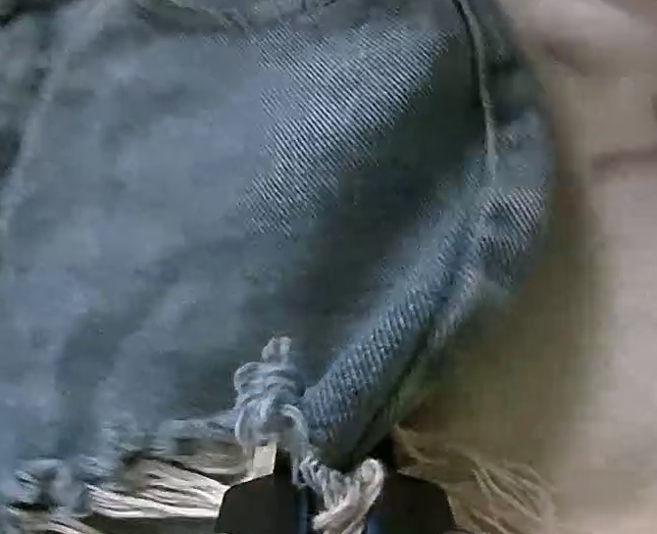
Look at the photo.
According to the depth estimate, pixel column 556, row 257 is 144mm from the camera.
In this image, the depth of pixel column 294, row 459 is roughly 126mm.
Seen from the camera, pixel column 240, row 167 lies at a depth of 164mm.
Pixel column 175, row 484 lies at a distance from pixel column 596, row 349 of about 110mm.
